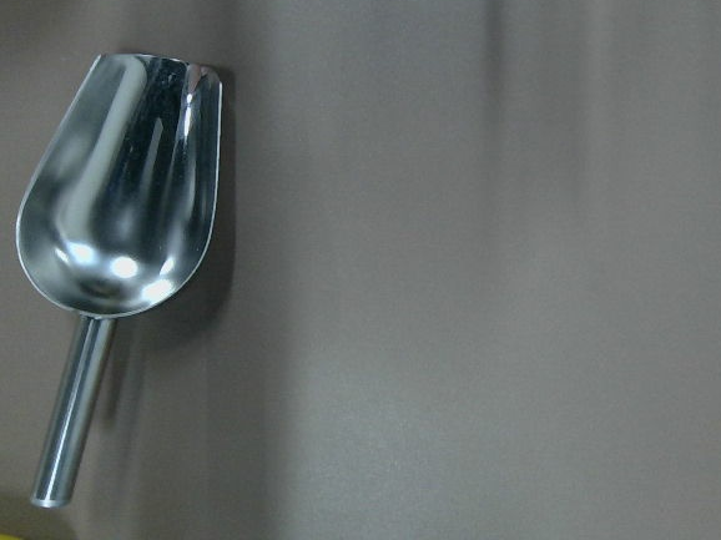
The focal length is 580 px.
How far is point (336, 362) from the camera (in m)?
0.334
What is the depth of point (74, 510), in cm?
33.2
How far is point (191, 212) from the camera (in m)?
0.308
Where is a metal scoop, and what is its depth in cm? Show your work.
Pixel: (115, 221)
Endpoints: (16, 230), (157, 304)
Size in the image = √((157 − 16)² + (304 − 230)²) = 159 px
Real size ≈ 7.7 cm
Depth = focal length × real size / size in the image = 580 × 7.7 / 159 = 28.1 cm
